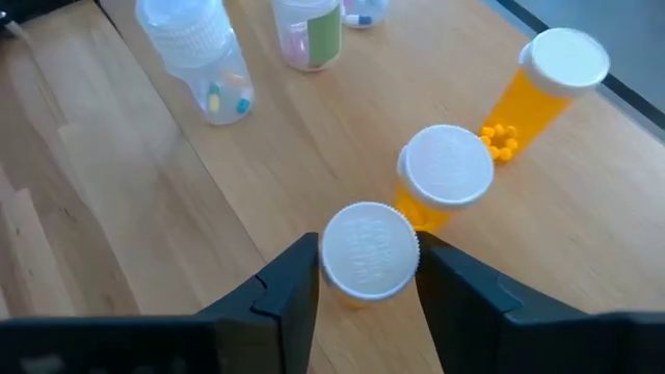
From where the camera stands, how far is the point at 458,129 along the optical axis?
102 millimetres

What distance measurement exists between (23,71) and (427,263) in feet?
1.608

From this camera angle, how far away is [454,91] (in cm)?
18.6

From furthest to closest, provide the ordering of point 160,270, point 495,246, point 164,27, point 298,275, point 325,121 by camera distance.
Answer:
point 160,270, point 325,121, point 495,246, point 164,27, point 298,275

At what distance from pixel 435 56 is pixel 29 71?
44.0cm

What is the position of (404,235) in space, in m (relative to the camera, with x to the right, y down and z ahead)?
(0.018, 0.013, 0.092)

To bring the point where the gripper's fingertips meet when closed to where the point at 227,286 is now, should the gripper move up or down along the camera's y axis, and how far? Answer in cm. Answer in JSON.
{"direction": "down", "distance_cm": 6.6}

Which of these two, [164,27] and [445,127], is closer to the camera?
[445,127]

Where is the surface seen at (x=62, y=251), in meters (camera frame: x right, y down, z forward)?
(-0.243, 0.058, 0.293)

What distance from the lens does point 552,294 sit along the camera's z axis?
0.144 metres

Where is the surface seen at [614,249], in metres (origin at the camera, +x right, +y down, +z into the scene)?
(0.126, 0.029, 0.152)

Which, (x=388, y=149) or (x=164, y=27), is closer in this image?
(x=164, y=27)

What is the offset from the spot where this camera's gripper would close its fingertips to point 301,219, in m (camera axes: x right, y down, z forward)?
(-0.028, -0.003, 0.046)

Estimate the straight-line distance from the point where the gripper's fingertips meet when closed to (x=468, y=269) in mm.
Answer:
37

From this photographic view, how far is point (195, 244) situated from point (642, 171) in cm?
31.4

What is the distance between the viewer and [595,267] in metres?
0.149

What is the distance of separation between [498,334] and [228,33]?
14.0 cm

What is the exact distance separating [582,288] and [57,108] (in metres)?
0.470

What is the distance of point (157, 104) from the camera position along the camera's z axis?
35.4cm

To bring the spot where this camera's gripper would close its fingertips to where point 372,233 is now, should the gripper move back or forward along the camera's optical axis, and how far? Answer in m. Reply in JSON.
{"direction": "back", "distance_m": 0.019}

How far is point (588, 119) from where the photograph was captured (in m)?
0.180

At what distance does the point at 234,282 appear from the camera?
0.939ft

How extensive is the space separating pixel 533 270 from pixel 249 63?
18.0 cm

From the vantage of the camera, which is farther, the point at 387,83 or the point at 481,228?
the point at 387,83

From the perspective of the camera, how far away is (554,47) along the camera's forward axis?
115mm

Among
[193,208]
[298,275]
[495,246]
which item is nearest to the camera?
[298,275]

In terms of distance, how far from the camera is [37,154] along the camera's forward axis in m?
0.330
